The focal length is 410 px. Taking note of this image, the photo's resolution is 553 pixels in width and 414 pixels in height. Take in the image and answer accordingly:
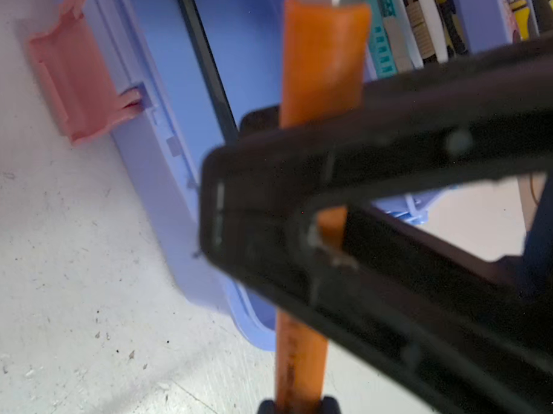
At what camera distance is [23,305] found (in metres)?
0.185

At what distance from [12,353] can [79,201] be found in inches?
2.67

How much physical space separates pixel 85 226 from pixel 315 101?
181 millimetres

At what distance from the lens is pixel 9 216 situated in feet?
0.602

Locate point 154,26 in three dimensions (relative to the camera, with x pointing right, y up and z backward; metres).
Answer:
(-0.067, 0.094, -0.225)

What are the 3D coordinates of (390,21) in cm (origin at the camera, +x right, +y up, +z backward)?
(6.1, 9.3, -21.2)

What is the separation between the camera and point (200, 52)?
0.776ft

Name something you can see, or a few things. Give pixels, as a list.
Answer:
- pink latch (80, 84)

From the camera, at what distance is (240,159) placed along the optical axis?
0.054 m

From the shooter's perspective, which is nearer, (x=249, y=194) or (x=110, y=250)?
(x=249, y=194)

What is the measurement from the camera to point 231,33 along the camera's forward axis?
0.842 ft

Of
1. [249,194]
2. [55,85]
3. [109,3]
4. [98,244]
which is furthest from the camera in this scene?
[98,244]

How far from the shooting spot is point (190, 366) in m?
0.231

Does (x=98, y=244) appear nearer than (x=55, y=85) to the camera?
No

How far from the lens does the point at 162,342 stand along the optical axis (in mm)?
222

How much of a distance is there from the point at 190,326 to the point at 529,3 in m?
0.277

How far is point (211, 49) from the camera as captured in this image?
0.811 feet

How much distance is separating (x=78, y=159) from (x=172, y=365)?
4.43 inches
